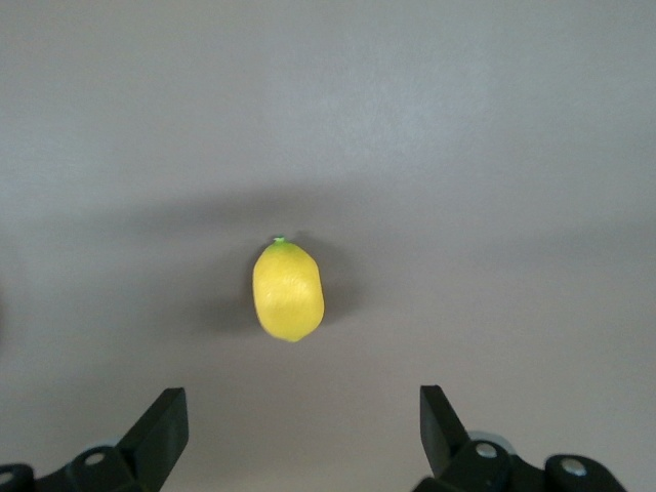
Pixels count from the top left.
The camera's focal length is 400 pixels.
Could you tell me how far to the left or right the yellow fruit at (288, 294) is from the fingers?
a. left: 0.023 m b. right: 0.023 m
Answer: a. left: 0.023 m
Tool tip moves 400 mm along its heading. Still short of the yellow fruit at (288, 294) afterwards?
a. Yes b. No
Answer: b. No
